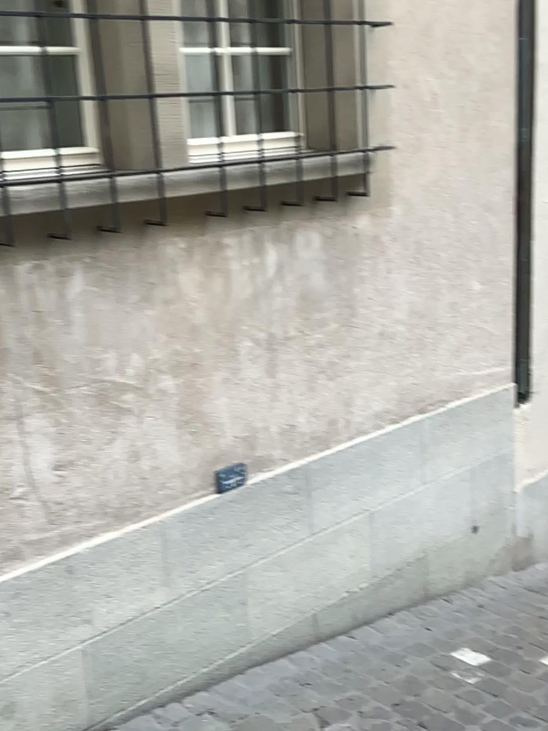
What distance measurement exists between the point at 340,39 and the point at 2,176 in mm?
1329

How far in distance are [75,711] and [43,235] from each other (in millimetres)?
1340

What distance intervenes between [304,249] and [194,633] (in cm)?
126

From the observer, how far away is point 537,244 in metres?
4.03

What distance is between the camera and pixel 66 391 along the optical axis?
2.59m

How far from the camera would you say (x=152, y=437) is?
2.82 m

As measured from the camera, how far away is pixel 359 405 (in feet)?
11.3

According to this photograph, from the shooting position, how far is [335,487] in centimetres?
337

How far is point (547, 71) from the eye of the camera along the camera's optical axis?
12.8 feet

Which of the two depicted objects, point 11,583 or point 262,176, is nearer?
point 11,583

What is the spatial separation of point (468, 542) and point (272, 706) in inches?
53.3

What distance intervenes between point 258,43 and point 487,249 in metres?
1.29

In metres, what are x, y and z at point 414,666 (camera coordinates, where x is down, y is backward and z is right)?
(1.01, -3.26, 0.47)

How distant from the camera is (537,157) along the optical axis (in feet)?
13.0

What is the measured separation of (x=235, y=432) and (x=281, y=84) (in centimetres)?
115

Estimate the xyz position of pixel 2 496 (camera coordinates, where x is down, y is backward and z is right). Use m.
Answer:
(0.34, -2.50, -0.70)

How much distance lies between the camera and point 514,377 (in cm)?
414

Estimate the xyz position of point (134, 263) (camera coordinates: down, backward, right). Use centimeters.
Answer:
(-28, -269, -38)

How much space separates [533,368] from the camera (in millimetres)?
4131
